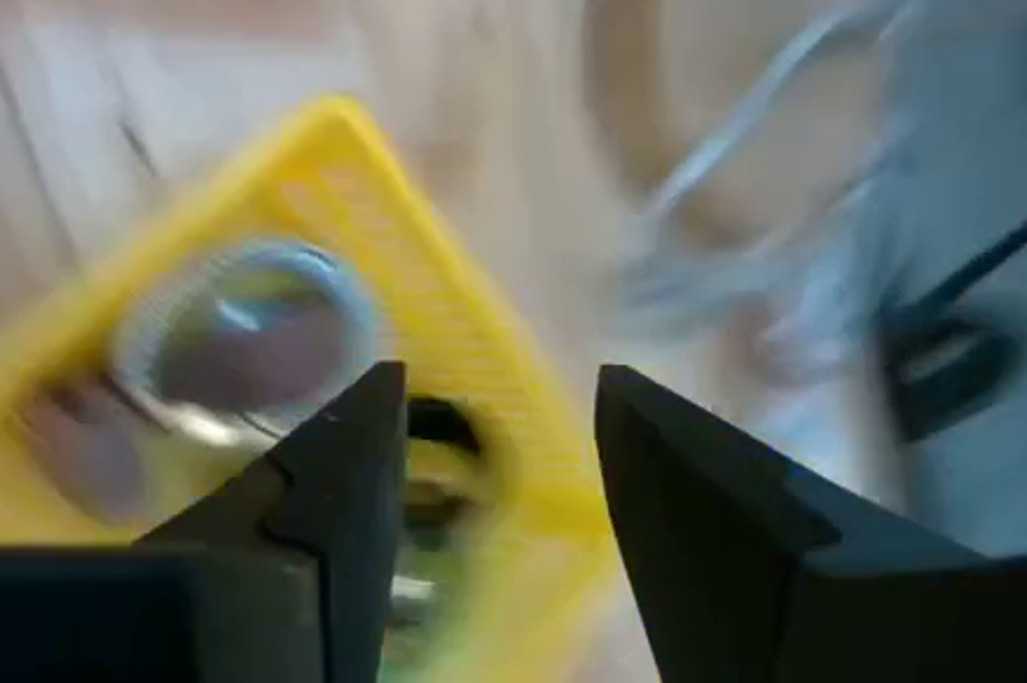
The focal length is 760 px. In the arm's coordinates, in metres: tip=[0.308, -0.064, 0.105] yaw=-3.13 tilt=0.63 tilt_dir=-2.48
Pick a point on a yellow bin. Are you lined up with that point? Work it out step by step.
Yellow bin: at (314, 188)
Where the gripper would land if lowered straight down: (300, 344)
Offset right in the picture ≈ 0.005 m
Offset up in the picture ≈ 0.039 m
Picture right, in the arm's axes = (cos(yaw), sin(yaw)) = (cos(-3.13), sin(-3.13)) = (-1.000, -0.012)
Picture up, in the arm's axes = (-sin(yaw), cos(yaw)) = (0.012, -1.000)
Move = offset right × picture right + offset up × picture up = 0.005 × (-1.000, -0.012) + 0.039 × (0.012, -1.000) = (-0.005, -0.039) m
Target = tip + move = (0.308, -0.064) + (-0.005, -0.039) = (0.303, -0.103) m
Distance to move = √((-0.005)² + (-0.039)²) = 0.039 m
Lined up (within 0.02 m)? 0.039 ≥ 0.02, so no
